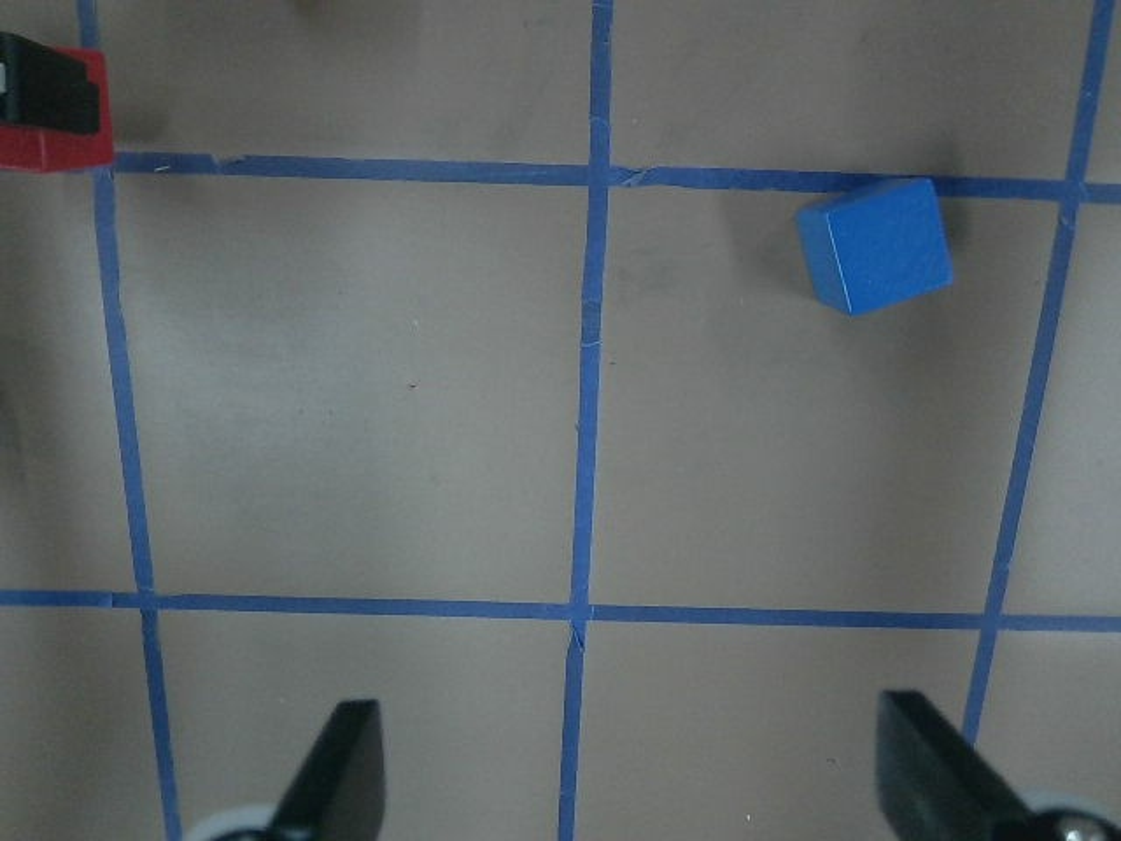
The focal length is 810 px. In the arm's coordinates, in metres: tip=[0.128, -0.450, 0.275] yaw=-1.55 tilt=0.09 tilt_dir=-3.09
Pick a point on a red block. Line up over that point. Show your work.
Red block: pixel (28, 149)
Going straight down, the gripper lands at: (585, 424)
Error right in the picture ≈ -0.241 m
Error up in the picture ≈ 0.139 m
Picture right, in the arm's axes = (cos(yaw), sin(yaw)) = (cos(-1.55), sin(-1.55)) = (0.021, -1.000)
Picture up, in the arm's axes = (-sin(yaw), cos(yaw)) = (1.000, 0.021)
Move = error right × picture right + error up × picture up = -0.241 × (0.021, -1.000) + 0.139 × (1.000, 0.021) = (0.134, 0.244) m
Target = tip + move = (0.128, -0.450) + (0.134, 0.244) = (0.262, -0.206) m
Distance to move = √(0.134² + 0.244²) = 0.278 m
Lined up before the move (within 0.02 m)? 0.278 ≥ 0.02, so no
